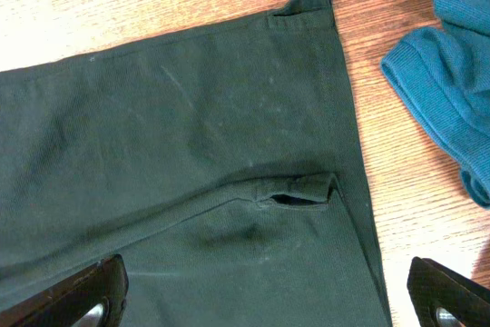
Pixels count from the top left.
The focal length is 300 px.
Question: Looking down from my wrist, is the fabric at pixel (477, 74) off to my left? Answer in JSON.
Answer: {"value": false}

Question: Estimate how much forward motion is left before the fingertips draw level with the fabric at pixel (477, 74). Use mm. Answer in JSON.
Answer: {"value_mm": 113}

